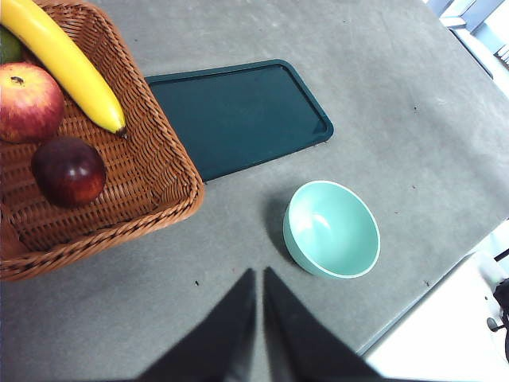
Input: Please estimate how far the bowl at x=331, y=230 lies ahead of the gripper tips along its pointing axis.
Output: Approximately 31.9 cm.
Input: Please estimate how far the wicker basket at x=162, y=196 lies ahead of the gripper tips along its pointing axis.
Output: Approximately 25.7 cm.
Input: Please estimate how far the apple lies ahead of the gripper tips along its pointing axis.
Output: Approximately 22.5 cm.
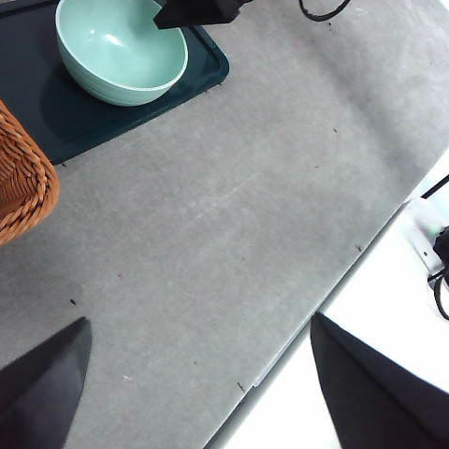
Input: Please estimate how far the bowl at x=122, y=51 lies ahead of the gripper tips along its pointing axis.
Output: Approximately 37.1 cm.
